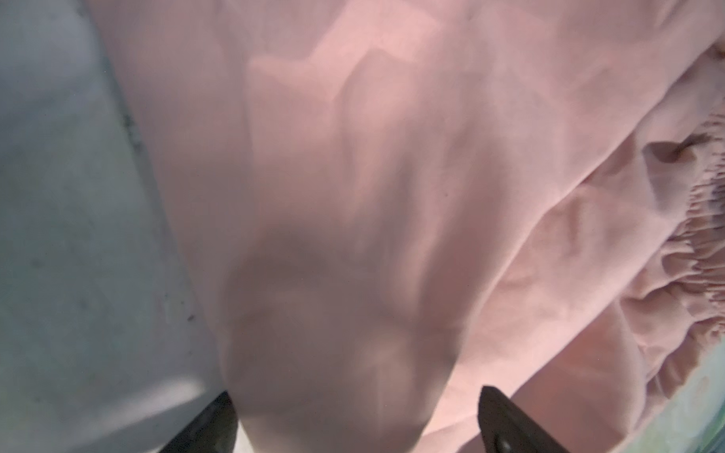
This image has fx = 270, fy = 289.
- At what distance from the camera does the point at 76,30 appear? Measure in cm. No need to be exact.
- 7 cm
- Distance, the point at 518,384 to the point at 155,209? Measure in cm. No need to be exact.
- 15 cm
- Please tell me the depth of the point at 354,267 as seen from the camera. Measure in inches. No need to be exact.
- 4 in
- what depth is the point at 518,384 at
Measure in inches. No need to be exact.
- 5 in
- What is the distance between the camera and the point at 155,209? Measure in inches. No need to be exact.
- 3 in
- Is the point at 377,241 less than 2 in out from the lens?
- No
